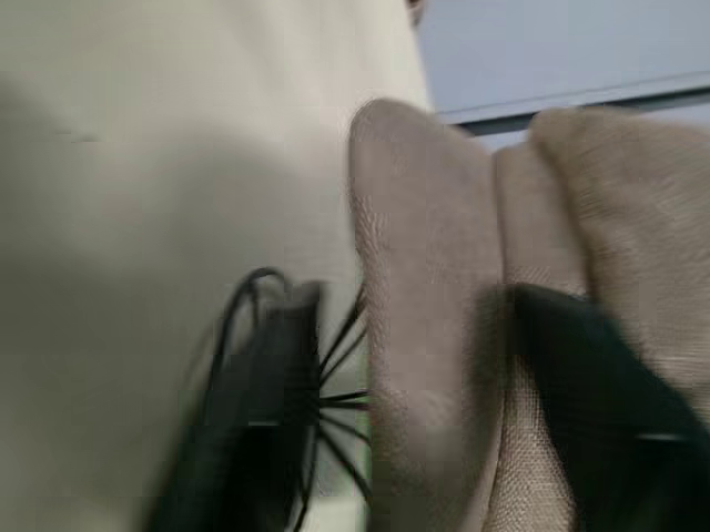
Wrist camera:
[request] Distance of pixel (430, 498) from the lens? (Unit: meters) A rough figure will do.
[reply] Approx. 0.08 m.
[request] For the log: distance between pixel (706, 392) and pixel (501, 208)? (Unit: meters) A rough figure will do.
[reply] Approx. 0.06 m.
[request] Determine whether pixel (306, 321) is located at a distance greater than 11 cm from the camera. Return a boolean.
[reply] False
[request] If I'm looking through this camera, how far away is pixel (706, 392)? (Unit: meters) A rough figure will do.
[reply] Approx. 0.09 m.
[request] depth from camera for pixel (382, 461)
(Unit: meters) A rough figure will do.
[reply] Approx. 0.08 m.
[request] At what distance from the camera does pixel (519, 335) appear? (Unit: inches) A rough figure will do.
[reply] Approx. 4 in.
